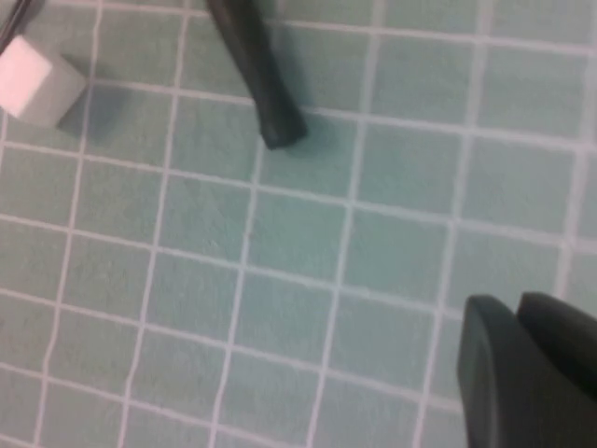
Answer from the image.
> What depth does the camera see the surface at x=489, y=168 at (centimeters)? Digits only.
26.9
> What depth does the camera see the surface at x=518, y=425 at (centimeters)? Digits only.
6.9
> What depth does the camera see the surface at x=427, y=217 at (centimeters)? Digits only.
27.4
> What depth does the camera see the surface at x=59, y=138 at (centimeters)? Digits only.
31.3
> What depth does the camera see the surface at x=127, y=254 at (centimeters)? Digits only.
29.9
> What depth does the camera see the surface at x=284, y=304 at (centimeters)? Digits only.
28.7
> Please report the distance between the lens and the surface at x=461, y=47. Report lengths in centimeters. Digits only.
27.6
